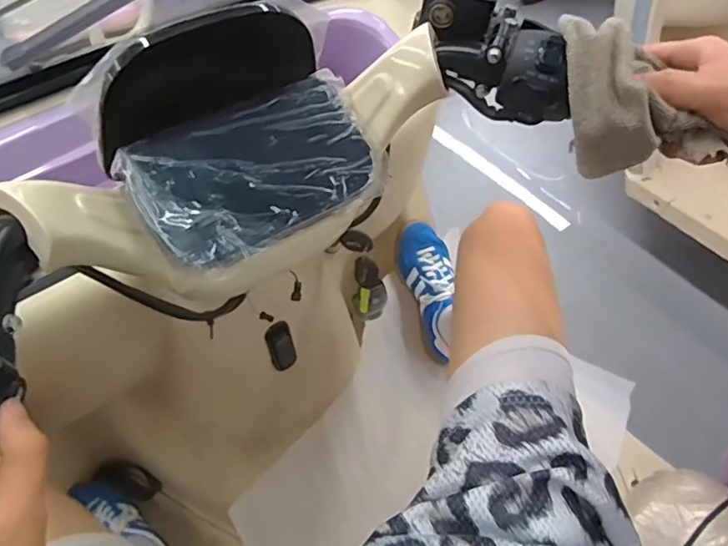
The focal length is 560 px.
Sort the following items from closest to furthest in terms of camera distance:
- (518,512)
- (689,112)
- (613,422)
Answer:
(689,112) < (518,512) < (613,422)

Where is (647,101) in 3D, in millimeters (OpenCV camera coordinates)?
(183, -111, 362)

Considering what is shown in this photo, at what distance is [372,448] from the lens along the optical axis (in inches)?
35.28

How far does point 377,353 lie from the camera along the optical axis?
0.988 meters

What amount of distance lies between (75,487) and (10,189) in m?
0.752

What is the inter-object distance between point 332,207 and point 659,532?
45.6 centimetres

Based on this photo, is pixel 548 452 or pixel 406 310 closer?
pixel 548 452

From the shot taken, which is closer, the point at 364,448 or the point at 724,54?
the point at 724,54

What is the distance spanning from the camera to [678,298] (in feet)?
4.880

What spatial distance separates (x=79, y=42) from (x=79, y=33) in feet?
0.063

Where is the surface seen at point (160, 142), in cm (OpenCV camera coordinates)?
(-14.2, -9.1, 39.4)

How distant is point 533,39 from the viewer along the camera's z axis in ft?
1.301

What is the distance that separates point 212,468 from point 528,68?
0.638 meters

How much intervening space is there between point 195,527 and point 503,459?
0.644 m

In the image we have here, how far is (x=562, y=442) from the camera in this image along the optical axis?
45.9 centimetres

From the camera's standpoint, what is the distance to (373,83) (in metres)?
0.439

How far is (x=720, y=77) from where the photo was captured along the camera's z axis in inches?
14.85

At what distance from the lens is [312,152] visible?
1.363ft

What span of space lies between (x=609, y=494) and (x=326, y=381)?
39.0 cm

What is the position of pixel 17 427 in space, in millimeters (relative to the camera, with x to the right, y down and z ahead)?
(-159, 71, 258)

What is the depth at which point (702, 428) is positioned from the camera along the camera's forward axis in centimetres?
147.3

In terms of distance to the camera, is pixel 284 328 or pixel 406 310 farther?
pixel 406 310

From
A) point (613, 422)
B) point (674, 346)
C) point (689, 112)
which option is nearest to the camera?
point (689, 112)
